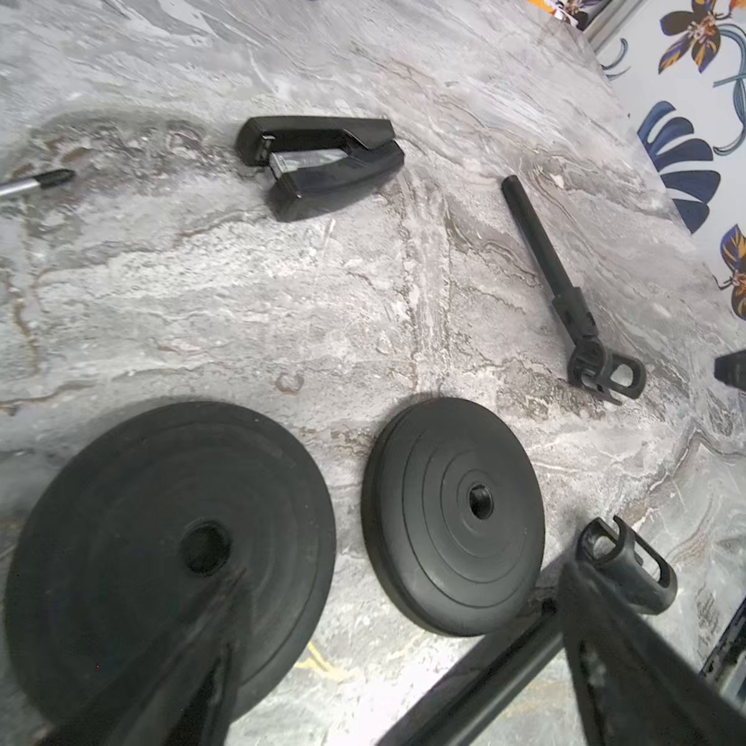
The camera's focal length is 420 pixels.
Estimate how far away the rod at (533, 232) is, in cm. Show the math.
Actual size ≈ 10.7 cm
Endpoints: (506, 178), (564, 293)
Apparent size = √((564 − 506)² + (293 − 178)²) = 129 px
Depth = focal length × actual size / apparent size = 420 × 10.7 / 129 = 34.8 cm
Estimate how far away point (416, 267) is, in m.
0.284
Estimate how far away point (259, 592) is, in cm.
15.6
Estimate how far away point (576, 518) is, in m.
0.280
